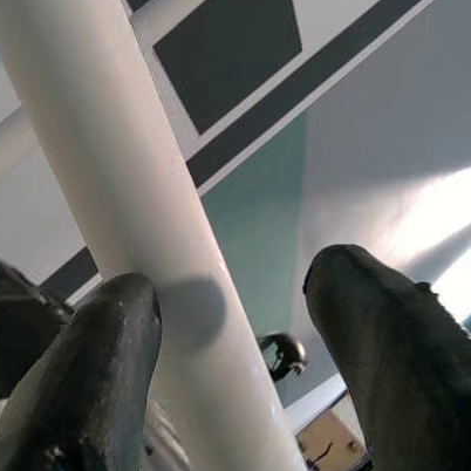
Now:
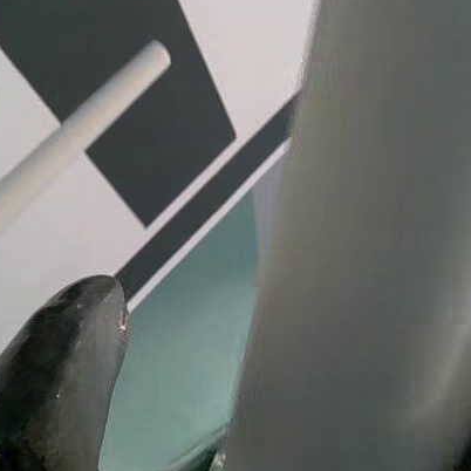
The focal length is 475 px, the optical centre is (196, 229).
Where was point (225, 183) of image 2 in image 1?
[282, 98]
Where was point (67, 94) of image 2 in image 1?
out of view
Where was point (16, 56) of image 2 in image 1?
out of view
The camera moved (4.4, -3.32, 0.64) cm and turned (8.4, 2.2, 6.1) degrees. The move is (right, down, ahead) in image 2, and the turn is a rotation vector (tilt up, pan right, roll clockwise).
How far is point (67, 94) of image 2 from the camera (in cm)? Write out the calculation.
In image 1: out of view, so can't triangulate
Estimated depth ≈ 50.2 cm
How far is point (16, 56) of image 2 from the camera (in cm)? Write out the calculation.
In image 1: out of view, so can't triangulate
Estimated depth ≈ 45.2 cm
